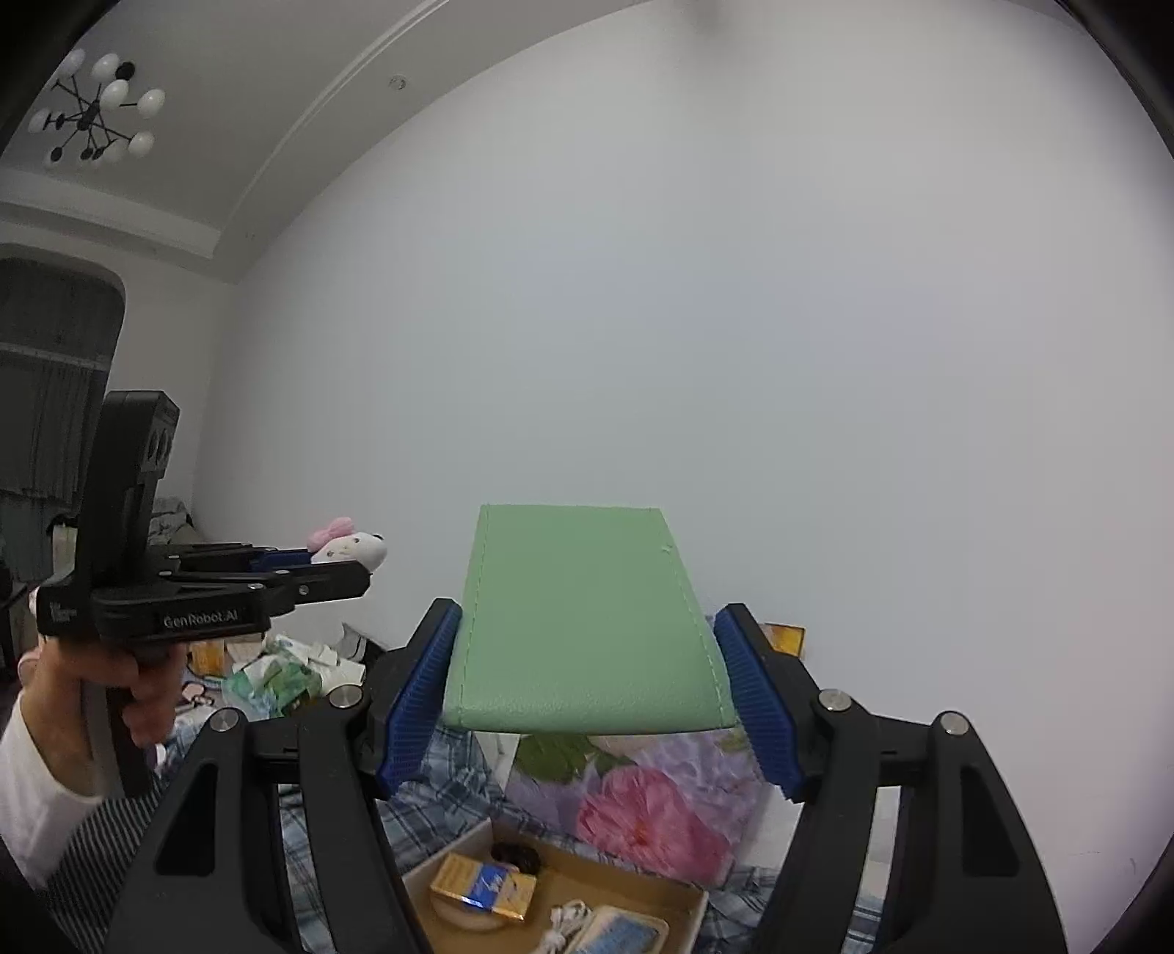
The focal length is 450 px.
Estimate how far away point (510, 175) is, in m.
0.768
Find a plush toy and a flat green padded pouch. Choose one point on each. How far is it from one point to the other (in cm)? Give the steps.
Plush toy: at (353, 547), depth ≈ 21.2 cm
Flat green padded pouch: at (588, 624), depth ≈ 11.6 cm
Gap across the image ≈ 12.2 cm
Depth gap = 21.2 - 11.6 = 9.6 cm
Distance = √(gap across the image² + depth gap²) = √(12.2² + 9.6²) = 15.5 cm
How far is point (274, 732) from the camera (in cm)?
6.3
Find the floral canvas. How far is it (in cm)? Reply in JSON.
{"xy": [661, 800], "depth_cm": 38.7}
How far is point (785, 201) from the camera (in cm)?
49.2
